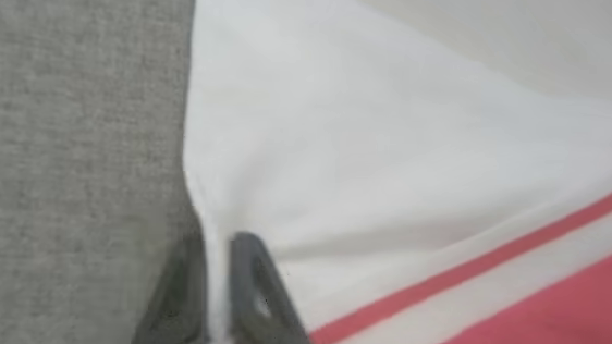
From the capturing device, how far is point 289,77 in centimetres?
11.6

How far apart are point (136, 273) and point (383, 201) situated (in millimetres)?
52

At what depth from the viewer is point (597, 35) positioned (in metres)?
0.148

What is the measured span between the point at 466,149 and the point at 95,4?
85 mm

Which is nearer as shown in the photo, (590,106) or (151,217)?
(151,217)

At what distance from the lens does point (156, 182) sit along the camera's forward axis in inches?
3.77

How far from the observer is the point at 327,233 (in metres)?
0.107

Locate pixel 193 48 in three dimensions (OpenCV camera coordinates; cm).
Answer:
(-2.3, -2.6, 10.9)

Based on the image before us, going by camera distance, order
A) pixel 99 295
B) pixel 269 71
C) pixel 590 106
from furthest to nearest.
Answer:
pixel 590 106
pixel 269 71
pixel 99 295

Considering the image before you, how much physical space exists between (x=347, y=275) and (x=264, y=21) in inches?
2.26

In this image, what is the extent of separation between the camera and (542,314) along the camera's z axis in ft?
0.390

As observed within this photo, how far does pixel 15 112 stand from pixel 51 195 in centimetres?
1.6

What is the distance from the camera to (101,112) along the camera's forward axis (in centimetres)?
9.5

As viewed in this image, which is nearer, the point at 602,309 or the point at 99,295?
the point at 99,295

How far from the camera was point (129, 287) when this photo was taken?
3.45 inches

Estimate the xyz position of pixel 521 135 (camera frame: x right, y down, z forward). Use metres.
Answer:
(0.049, -0.008, 0.132)

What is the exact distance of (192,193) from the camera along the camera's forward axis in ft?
0.321

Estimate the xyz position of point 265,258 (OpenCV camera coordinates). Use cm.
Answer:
(-0.7, 1.5, 9.2)

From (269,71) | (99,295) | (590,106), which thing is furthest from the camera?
(590,106)

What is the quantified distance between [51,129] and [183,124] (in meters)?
0.025

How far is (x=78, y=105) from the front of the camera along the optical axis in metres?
0.093

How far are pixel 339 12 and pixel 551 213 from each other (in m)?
0.065
